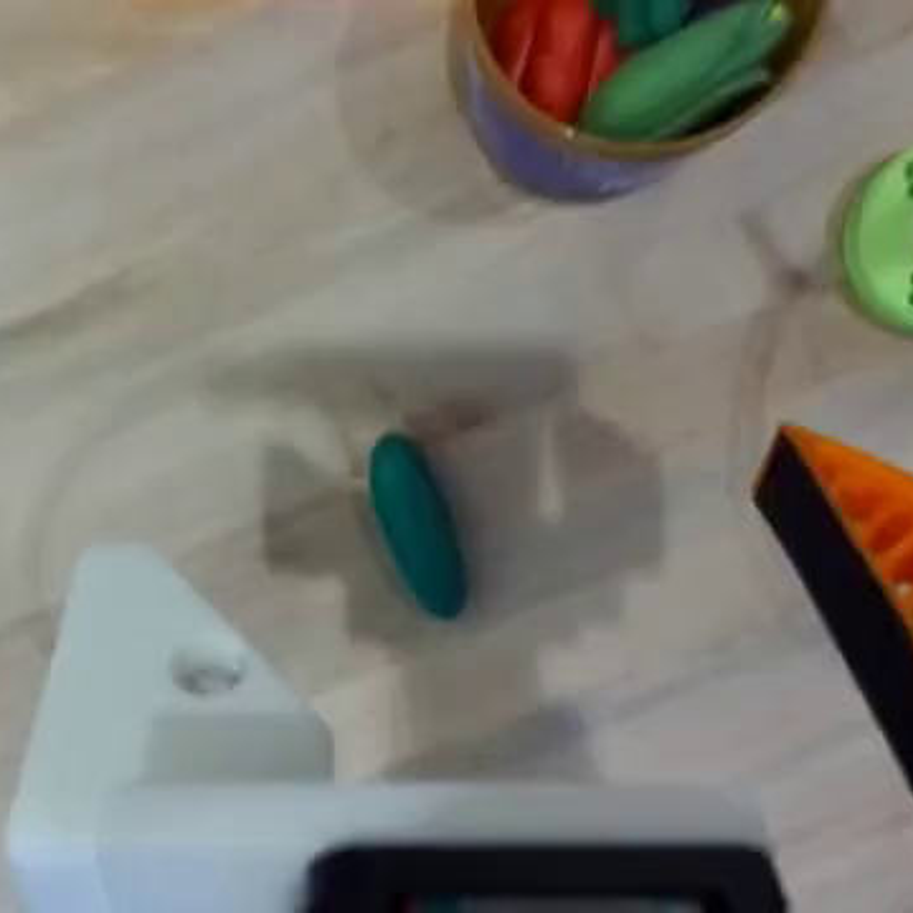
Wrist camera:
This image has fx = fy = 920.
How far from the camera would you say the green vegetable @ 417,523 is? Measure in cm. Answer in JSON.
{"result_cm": 44.2}

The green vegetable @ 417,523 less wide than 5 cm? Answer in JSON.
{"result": true}

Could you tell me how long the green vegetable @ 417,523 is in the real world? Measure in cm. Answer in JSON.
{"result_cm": 9.3}

